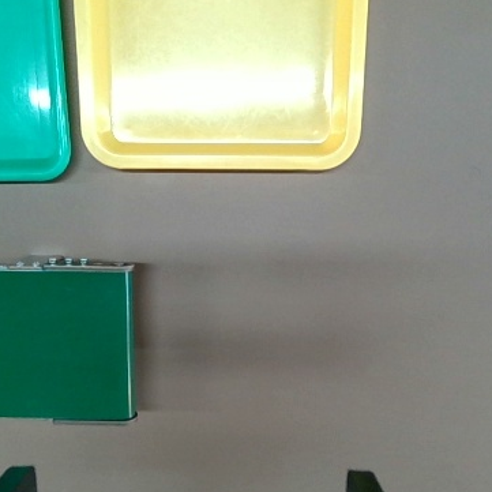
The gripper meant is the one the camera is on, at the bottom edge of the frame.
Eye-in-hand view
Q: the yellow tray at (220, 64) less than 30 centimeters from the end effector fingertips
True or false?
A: false
